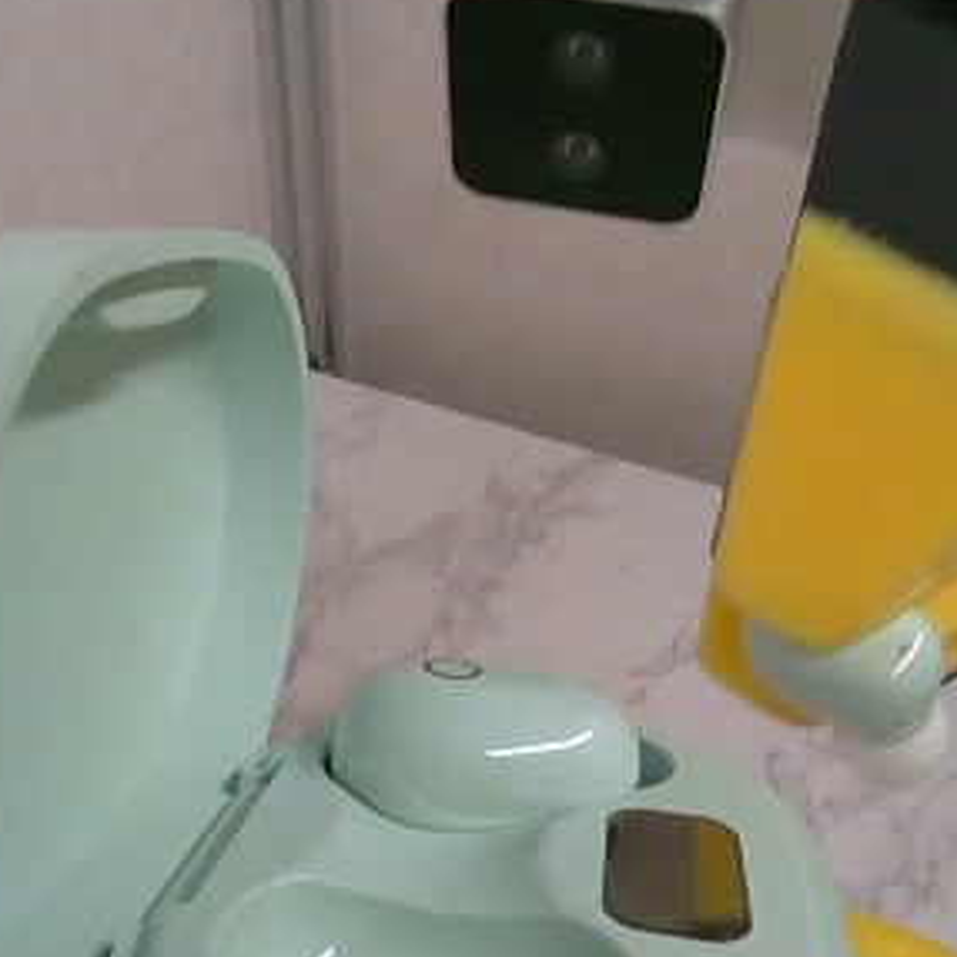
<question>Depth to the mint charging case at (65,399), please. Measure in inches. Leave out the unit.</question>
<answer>2.9</answer>
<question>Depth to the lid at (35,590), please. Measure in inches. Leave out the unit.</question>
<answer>2.9</answer>
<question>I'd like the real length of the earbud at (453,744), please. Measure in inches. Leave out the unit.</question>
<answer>0.8</answer>
